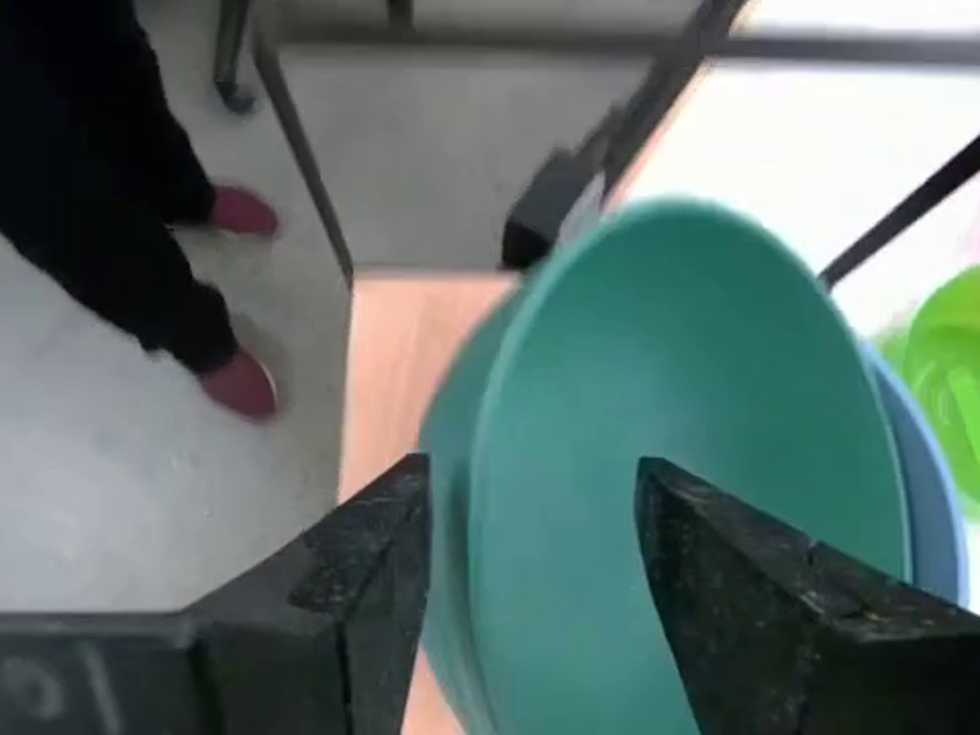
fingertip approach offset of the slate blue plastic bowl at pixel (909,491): 7 cm.
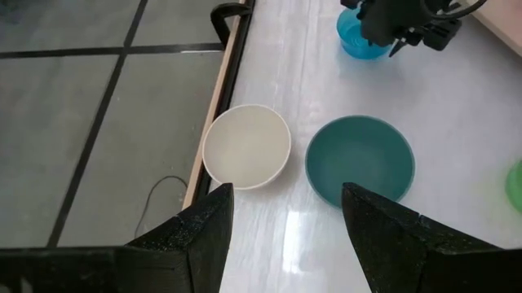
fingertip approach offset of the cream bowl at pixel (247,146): 37 cm.
